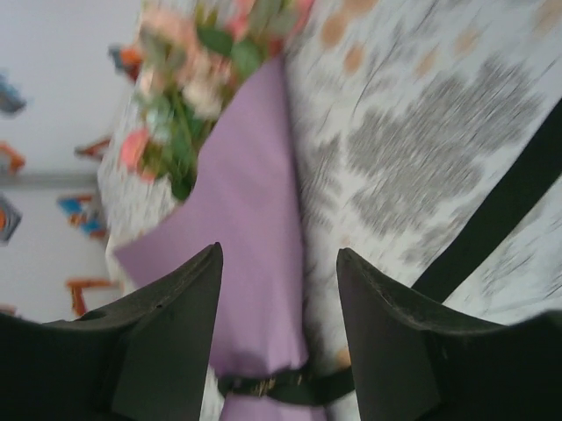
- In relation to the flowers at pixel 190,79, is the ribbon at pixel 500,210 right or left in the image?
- Right
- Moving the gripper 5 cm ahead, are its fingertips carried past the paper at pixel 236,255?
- Nope
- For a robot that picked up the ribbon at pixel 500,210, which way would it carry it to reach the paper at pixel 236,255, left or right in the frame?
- Left
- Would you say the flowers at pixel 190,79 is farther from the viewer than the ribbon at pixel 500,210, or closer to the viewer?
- Farther
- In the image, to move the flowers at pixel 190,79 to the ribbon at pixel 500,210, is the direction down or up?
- Down
